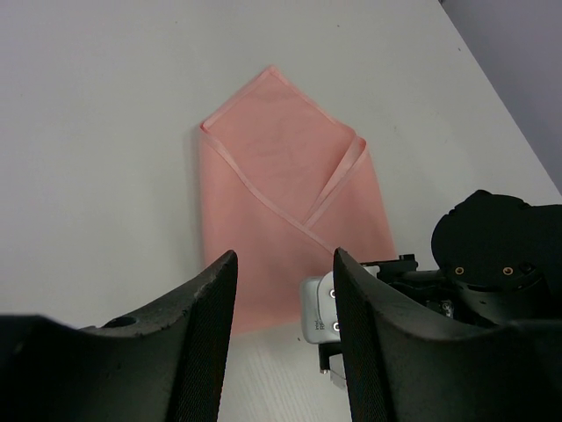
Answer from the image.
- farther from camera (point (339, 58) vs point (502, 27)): Point (502, 27).
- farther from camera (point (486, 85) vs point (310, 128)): Point (486, 85).
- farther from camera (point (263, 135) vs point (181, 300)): Point (263, 135).
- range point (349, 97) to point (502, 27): 0.407 meters.
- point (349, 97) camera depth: 0.515 meters.
